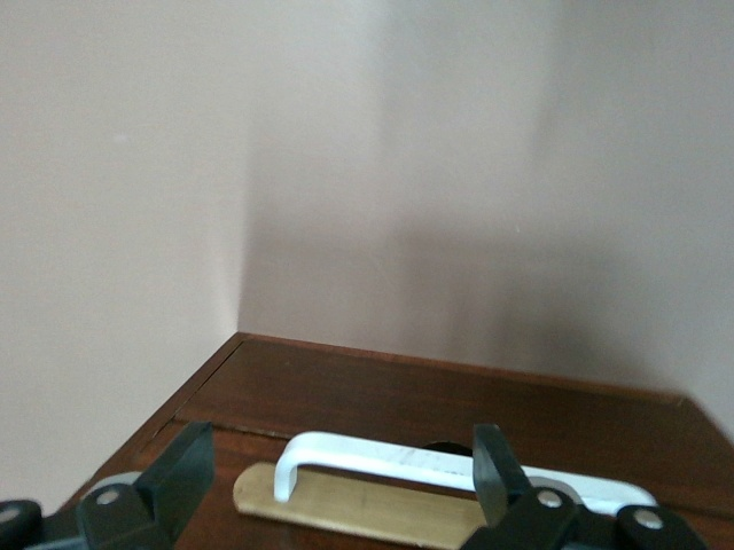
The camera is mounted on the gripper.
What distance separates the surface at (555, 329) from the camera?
Roughly 31.8 cm
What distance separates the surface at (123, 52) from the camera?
Roughly 29.7 cm
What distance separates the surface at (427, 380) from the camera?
Roughly 31.2 cm
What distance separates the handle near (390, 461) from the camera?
Roughly 18.8 cm
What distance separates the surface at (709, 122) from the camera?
Roughly 25.9 cm
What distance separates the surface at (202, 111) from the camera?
Roughly 30.3 cm
